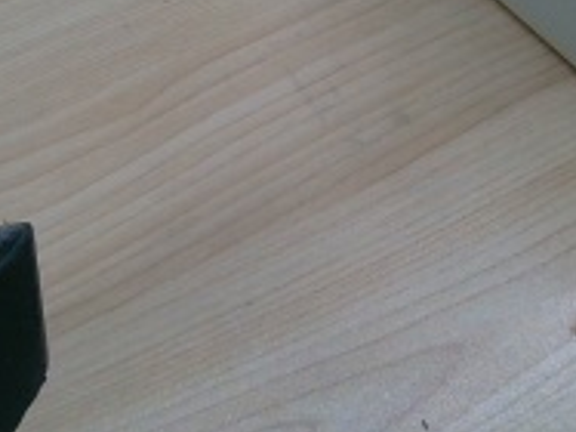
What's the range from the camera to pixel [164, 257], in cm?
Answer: 19.0 cm.
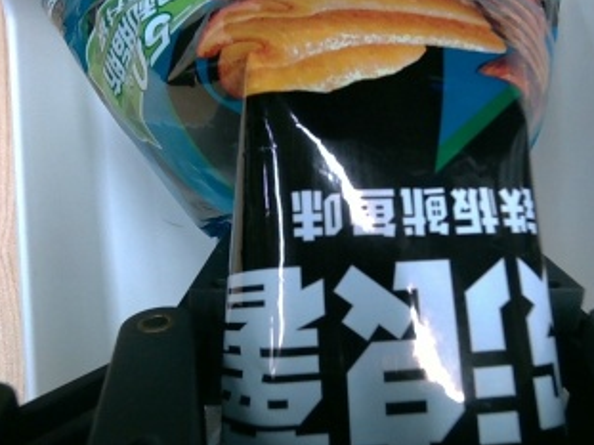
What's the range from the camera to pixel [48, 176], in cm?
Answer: 15.3 cm.
